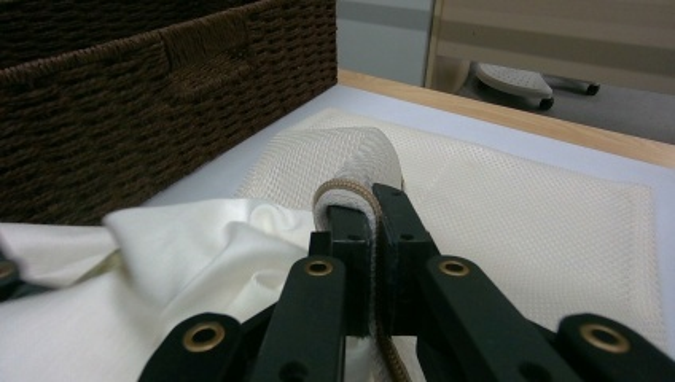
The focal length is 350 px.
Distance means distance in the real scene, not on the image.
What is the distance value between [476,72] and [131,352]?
197.5 cm

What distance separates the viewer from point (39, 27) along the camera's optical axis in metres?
0.387

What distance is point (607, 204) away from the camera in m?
0.259

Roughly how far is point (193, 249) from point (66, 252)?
0.066m

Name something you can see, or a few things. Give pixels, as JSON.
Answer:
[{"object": "mesh cloth", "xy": [511, 209]}]

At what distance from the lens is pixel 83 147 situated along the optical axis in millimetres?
234

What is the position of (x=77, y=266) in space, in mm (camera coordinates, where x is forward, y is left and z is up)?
(182, 137, -40)

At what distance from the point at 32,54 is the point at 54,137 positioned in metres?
0.271

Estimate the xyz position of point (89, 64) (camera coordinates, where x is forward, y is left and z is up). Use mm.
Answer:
(220, 158, 81)

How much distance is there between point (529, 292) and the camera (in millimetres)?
204

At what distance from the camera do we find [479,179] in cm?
28.8

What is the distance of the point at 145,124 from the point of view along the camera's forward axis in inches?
10.40

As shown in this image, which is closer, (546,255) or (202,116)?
(546,255)

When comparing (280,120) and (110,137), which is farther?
(280,120)

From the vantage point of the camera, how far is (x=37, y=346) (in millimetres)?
143

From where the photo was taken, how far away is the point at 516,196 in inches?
10.69

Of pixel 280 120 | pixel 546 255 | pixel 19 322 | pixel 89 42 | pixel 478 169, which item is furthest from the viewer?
pixel 89 42

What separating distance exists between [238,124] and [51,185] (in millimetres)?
158
